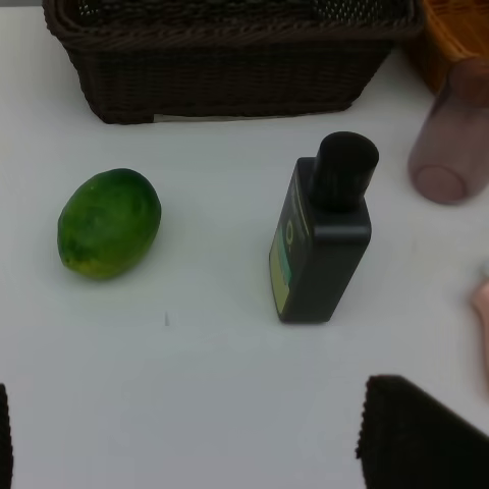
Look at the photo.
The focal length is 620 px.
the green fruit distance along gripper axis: 0.265 m
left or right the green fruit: left
